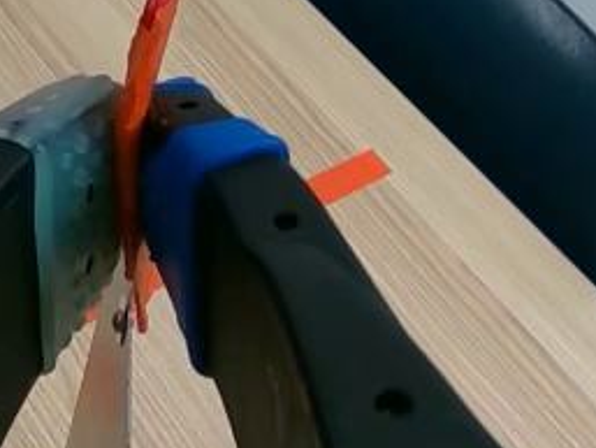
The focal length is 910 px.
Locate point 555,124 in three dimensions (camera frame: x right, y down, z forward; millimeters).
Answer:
(170, -68, 616)

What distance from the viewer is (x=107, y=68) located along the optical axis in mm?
527

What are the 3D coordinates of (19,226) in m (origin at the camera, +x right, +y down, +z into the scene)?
(-0.030, 0.000, 0.097)

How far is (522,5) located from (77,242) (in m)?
0.573

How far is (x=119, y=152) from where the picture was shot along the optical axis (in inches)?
4.66

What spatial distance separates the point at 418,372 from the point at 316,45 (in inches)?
22.20

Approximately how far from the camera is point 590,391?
52.9 centimetres

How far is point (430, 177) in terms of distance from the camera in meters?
0.584

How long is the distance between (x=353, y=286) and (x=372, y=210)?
46.7 cm

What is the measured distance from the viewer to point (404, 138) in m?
0.596

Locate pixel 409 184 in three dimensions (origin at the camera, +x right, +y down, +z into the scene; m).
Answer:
(0.067, -0.026, 0.571)

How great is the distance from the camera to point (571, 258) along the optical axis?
0.607m

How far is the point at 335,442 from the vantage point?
6.5 cm

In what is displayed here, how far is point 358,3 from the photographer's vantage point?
66.8 cm

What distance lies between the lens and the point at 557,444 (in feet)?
1.633
